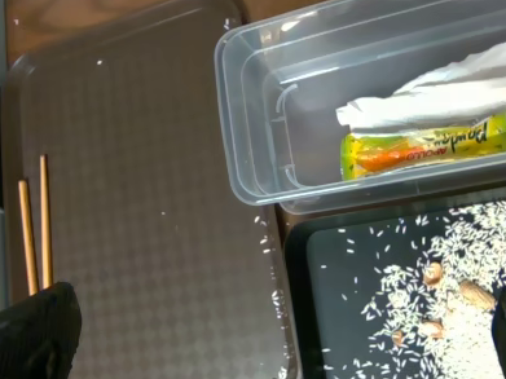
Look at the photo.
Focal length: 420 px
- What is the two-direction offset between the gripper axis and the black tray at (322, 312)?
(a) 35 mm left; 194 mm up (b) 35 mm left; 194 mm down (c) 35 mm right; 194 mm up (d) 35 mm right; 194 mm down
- (d) 35 mm right; 194 mm down
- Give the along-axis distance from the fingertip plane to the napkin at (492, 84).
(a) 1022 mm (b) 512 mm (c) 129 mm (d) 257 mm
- (d) 257 mm
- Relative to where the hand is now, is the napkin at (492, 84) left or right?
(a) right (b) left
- (a) right
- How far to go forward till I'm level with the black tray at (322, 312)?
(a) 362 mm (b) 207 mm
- (b) 207 mm
